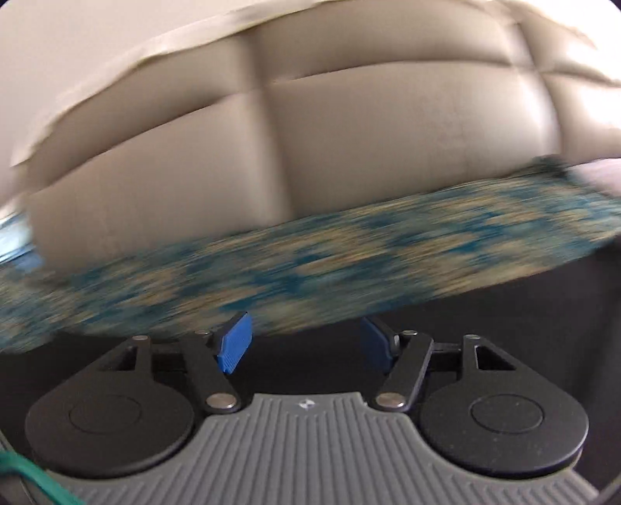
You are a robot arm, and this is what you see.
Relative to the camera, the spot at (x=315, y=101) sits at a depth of 48 cm.
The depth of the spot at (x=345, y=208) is 51 cm.
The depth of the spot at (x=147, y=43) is 45 cm.
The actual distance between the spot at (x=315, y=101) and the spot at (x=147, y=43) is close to 41 cm.
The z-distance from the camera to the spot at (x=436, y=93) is 45 cm.
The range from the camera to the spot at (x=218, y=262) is 39 cm.
